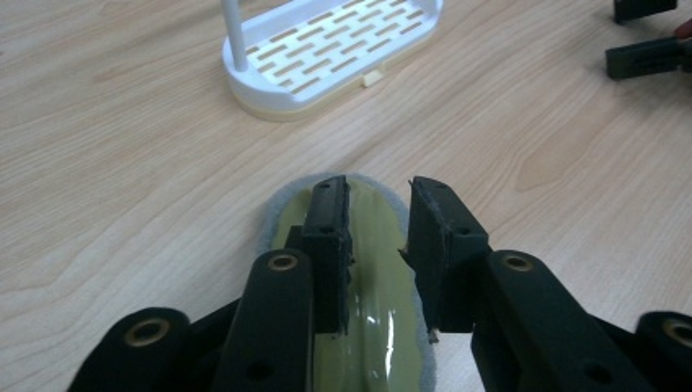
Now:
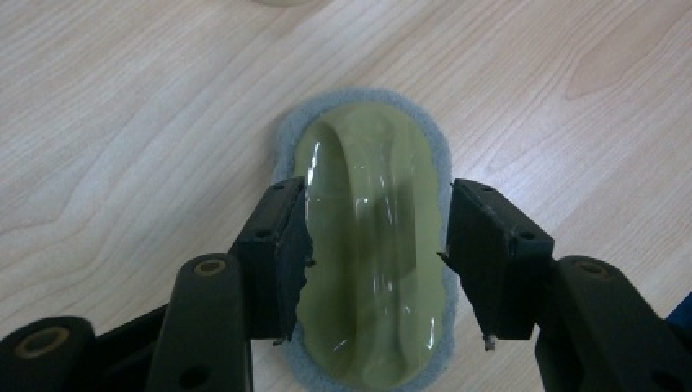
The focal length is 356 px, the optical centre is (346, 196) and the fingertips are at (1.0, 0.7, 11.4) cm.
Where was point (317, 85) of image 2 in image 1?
[303, 177]
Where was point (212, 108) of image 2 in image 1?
[213, 192]
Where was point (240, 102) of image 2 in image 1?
[238, 188]
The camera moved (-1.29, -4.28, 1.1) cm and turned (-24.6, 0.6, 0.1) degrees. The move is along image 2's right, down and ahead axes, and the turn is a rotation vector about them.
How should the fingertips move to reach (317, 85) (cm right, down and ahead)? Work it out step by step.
Same point in image 1: (303, 177)
Lens distortion: small
Without the rotation = (303, 177) rotated by (24.6, -0.6, -0.1) degrees = (293, 9)
Shift in y = 9 - 85 = -76 px
Pixels from centre = 9 - 196 = -187 px
Depth = (focal length × move down - pixels from centre × move ahead) / shift = (356 × (-4.28) - (-187) × 1.1) / (-76) = (-1523.68 - (-205.7)) / (-76) = -1317.98 / (-76) = 17.3 cm
Right of the camera = (x - centre x) × depth / focal length = (317 - 346) × 17.3 / 356 = -1.4 cm
Down from the camera = (y - centre y) × depth / focal length = (85 - 196) × 17.3 / 356 = -5.4 cm
Offset = (right, down, depth) - fingertips = (-1.4, -5.4, 17.3) - (1.0, 0.7, 11.4) = (-2.4, -6.1, 5.9) cm
If I closed now, would that point be between the fingertips? no
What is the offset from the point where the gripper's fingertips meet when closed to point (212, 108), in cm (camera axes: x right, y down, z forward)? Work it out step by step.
Same point in image 1: (213, 192)
Lens distortion: small
Without the rotation = (213, 192) rotated by (24.6, -0.6, -0.1) degrees = (194, 28)
Shift in y = 28 - 108 = -80 px
Pixels from centre = 28 - 196 = -168 px
Depth = (focal length × move down - pixels from centre × move ahead) / shift = (356 × (-4.28) - (-168) × 1.1) / (-80) = (-1523.68 - (-184.8)) / (-80) = -1338.88 / (-80) = 16.7 cm
Right of the camera = (x - centre x) × depth / focal length = (212 - 346) × 16.7 / 356 = -6.3 cm
Down from the camera = (y - centre y) × depth / focal length = (108 - 196) × 16.7 / 356 = -4.1 cm
Offset = (right, down, depth) - fingertips = (-6.3, -4.1, 16.7) - (1.0, 0.7, 11.4) = (-7.3, -4.8, 5.3) cm
If I closed now, would that point be between the fingertips? no
